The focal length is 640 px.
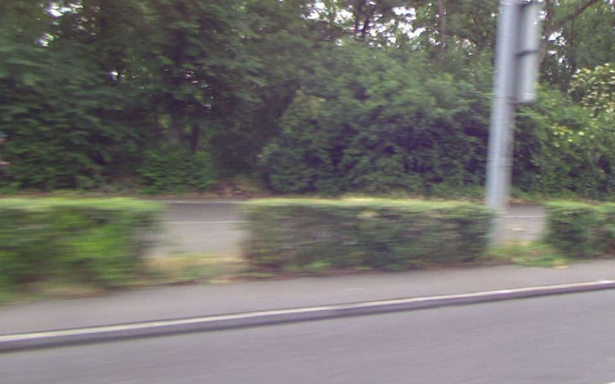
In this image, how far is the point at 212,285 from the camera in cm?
774

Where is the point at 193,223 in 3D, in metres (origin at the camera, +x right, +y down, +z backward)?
(-2.25, 0.61, -13.38)

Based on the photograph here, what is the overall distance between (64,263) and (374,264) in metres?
3.92

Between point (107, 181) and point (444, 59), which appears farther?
point (444, 59)

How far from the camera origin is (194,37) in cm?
2352

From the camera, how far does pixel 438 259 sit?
9.39 metres

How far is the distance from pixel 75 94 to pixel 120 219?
55.5ft

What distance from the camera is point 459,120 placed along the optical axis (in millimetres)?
24762

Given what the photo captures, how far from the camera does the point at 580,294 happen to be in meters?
7.96

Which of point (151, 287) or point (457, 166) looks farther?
point (457, 166)

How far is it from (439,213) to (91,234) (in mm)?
4747

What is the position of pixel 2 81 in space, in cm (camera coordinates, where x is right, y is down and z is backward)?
(-966, -343, -2207)

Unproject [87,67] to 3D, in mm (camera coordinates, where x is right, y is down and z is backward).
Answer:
(-8507, -4723, -26553)

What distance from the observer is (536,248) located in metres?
10.1

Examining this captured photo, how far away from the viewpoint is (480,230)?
9.75 meters

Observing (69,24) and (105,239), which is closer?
(105,239)

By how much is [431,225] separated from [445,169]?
1587 centimetres

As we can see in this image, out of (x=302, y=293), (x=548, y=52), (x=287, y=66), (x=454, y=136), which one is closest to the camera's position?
(x=302, y=293)

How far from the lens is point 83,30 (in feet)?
86.0

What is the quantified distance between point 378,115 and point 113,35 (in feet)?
35.4

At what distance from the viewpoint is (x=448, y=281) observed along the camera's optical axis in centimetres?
824

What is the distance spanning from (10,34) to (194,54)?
233 inches

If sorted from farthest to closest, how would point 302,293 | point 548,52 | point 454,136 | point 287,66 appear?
point 548,52 > point 287,66 > point 454,136 > point 302,293
